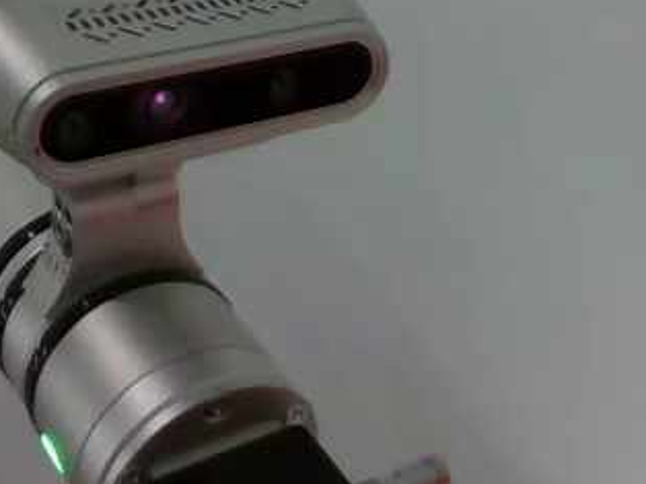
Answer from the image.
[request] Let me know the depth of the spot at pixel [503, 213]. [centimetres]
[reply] 77.9
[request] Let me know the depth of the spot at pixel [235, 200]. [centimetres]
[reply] 110.6
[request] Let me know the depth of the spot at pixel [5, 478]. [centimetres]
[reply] 130.9
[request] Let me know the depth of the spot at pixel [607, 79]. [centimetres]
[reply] 65.8
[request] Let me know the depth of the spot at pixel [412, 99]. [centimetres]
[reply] 81.8
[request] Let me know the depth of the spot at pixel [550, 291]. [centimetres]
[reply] 76.7
